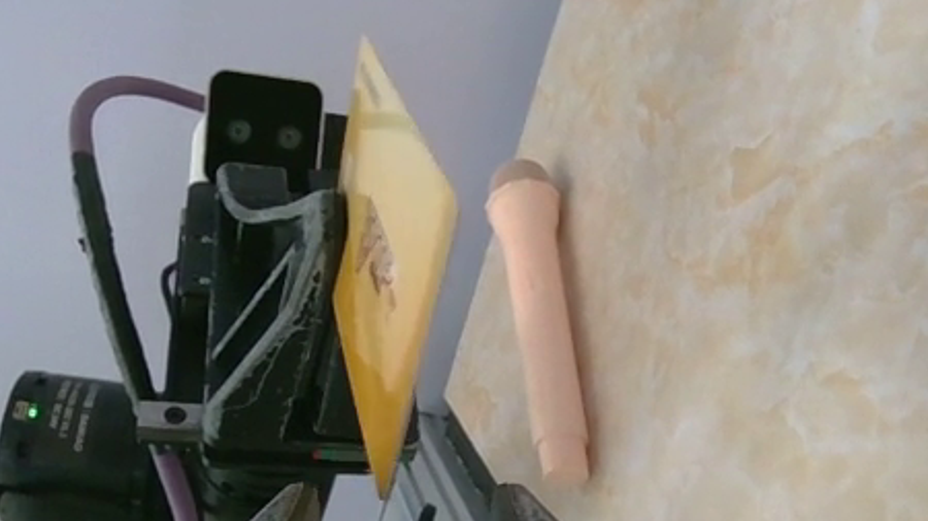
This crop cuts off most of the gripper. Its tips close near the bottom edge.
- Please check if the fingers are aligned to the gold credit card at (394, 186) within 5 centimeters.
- Yes
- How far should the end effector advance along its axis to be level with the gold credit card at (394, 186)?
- The gold credit card at (394, 186) is 5.3 centimeters ahead.
